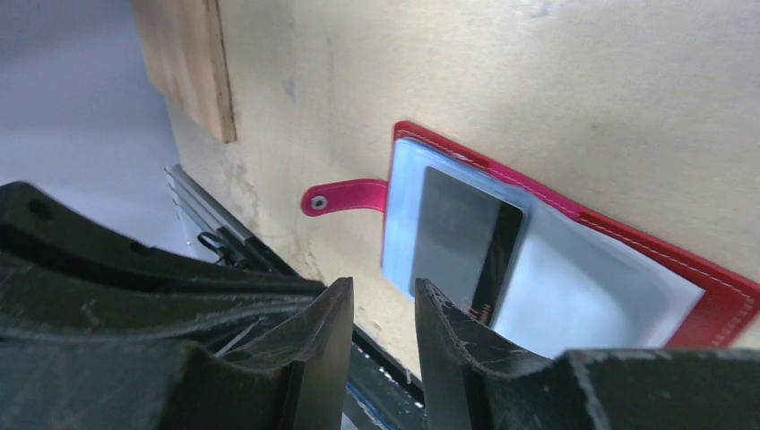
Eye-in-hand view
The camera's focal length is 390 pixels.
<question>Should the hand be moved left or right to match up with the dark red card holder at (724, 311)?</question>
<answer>I'm going with right.</answer>
